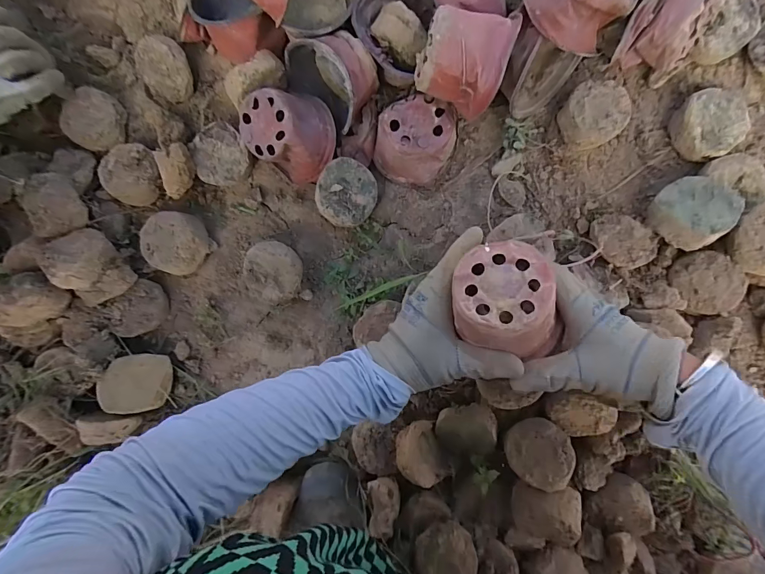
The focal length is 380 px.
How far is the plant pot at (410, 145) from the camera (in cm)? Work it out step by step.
Opposite edges: (416, 93), (416, 186)
True size ≈ 10.4 cm
Size in pixels = 186 - 93 = 93 px
Depth = focal length * true size / size in pixels = 380 * 10.4 / 93 = 42.5 cm
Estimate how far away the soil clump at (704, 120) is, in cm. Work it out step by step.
Opposite edges: (668, 124), (751, 124)
True size ≈ 9.3 cm
Size in pixels = 751 - 668 = 83 px
Depth = focal length * true size / size in pixels = 380 * 9.3 / 83 = 42.6 cm
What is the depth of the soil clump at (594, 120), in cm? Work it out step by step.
Opposite edges: (556, 115), (631, 115)
True size ≈ 8.4 cm
Size in pixels = 631 - 556 = 75 px
Depth = focal length * true size / size in pixels = 380 * 8.4 / 75 = 42.6 cm
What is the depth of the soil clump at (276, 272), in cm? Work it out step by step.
Opposite edges: (272, 240), (272, 304)
True size ≈ 7.9 cm
Size in pixels = 304 - 240 = 64 px
Depth = focal length * true size / size in pixels = 380 * 7.9 / 64 = 46.9 cm
